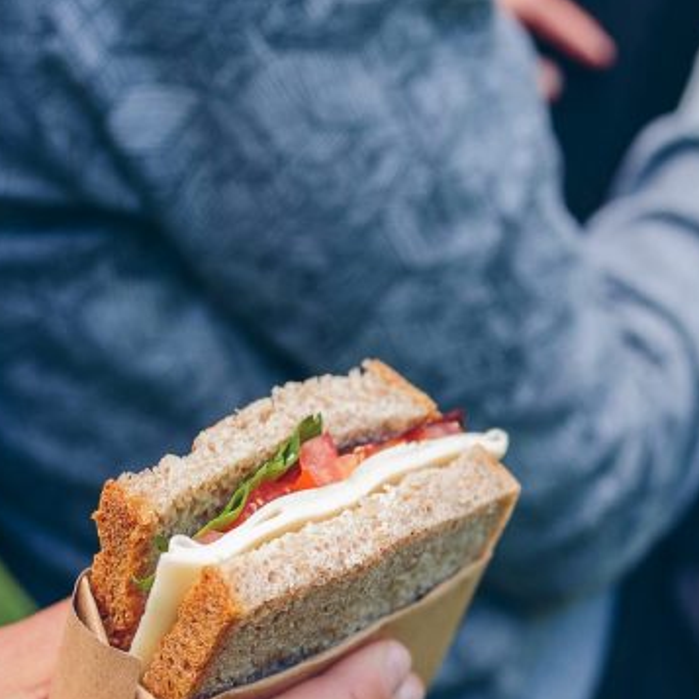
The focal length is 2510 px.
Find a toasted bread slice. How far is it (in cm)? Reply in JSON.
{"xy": [327, 578], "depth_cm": 57.9}
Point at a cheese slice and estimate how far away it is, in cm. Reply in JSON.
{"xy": [290, 519], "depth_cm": 58.3}
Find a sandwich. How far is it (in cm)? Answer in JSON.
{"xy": [290, 529], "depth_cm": 58.3}
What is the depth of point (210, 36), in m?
0.614
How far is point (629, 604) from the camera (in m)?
0.862
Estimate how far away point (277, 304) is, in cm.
66.4
